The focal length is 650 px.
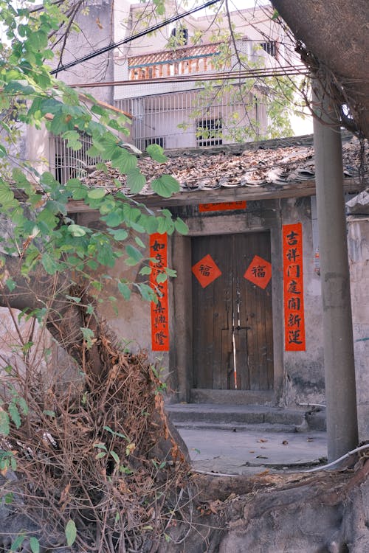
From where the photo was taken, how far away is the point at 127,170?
329 cm

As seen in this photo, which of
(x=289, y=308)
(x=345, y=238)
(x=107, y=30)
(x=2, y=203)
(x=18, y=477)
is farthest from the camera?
(x=107, y=30)

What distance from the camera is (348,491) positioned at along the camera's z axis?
13.6 ft

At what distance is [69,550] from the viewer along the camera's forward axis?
13.4 feet

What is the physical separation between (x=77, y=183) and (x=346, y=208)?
12.2 feet

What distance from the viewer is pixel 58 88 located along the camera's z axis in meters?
3.33

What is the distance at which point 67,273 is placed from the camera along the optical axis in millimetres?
4051

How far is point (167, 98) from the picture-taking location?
16500mm

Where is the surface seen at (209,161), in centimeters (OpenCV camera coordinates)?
(40, -179, 1012)

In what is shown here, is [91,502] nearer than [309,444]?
Yes

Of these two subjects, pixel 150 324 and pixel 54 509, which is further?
pixel 150 324

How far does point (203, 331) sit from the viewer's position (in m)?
10.1

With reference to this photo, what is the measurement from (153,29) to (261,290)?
3975 millimetres

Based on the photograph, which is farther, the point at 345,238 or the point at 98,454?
the point at 345,238

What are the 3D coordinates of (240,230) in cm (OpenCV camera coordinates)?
(83, -68, 959)

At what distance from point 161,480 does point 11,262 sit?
1.79 m

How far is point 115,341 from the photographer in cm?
442

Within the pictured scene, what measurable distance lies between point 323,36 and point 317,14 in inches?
5.9

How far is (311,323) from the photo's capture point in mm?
8977

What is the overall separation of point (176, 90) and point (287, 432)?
10.4 meters

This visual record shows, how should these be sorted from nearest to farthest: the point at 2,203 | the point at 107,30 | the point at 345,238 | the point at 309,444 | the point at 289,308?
the point at 2,203 < the point at 345,238 < the point at 309,444 < the point at 289,308 < the point at 107,30

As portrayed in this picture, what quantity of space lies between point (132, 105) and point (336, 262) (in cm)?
1249

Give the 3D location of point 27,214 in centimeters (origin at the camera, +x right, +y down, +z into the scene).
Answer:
(-126, -49, 520)
